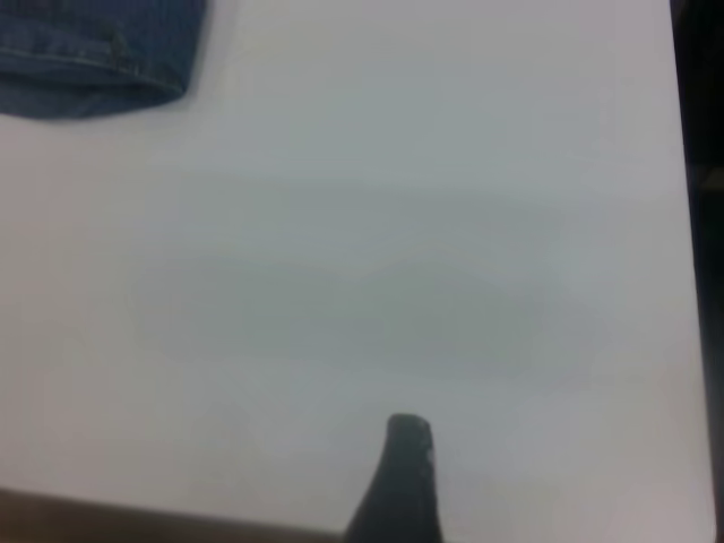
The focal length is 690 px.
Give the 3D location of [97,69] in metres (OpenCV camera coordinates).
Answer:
(-0.178, -0.144, 0.480)

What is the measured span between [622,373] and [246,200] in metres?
0.268

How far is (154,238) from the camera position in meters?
0.460

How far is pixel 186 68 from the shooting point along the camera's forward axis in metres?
0.500

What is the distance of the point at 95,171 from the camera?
479mm

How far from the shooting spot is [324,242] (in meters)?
0.461

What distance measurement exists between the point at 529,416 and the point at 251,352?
175 mm

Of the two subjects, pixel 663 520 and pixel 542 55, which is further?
pixel 542 55

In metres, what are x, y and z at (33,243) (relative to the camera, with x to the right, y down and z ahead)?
(-0.212, -0.022, 0.456)

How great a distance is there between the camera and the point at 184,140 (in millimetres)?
490

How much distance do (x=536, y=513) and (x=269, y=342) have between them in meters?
0.187

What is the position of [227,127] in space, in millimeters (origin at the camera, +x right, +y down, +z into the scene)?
(-92, -108, 495)

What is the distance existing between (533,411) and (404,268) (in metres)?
0.120

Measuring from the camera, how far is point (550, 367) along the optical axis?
16.87 inches

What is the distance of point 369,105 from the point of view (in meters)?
0.503

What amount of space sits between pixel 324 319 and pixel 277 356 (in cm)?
3.8

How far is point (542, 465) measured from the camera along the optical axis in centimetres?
40.6

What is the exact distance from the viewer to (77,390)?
420 millimetres

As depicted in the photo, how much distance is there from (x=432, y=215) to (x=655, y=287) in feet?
0.494
